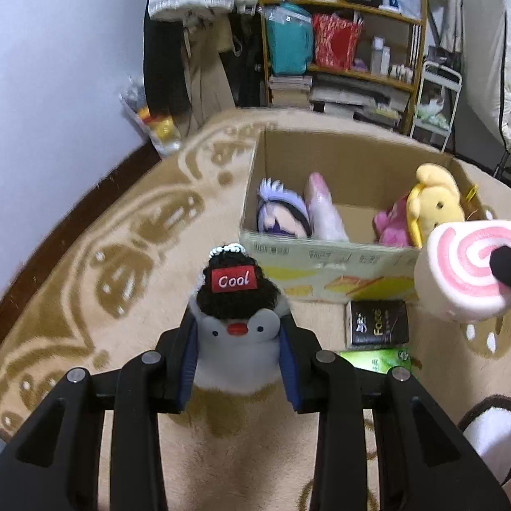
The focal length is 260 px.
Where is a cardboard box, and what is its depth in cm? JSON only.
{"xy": [368, 168], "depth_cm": 26.2}
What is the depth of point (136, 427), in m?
0.046
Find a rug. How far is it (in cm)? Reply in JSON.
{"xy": [125, 280], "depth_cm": 29.7}
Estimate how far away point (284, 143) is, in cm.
26.0
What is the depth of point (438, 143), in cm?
89.8
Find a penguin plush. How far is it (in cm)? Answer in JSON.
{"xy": [237, 308], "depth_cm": 9.7}
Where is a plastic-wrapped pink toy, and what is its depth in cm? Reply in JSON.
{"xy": [327, 226], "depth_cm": 23.9}
